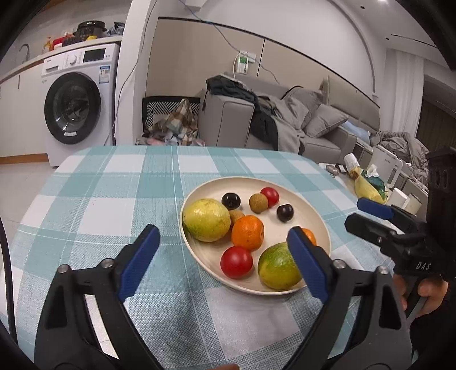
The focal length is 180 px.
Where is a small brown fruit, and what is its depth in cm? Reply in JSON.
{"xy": [258, 203], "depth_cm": 24.2}
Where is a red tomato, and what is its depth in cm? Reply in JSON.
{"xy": [236, 261], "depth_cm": 14.5}
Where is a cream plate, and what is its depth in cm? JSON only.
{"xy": [208, 253], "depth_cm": 17.8}
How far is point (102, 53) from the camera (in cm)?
63.2
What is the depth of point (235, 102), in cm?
86.9
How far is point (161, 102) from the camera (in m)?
1.365
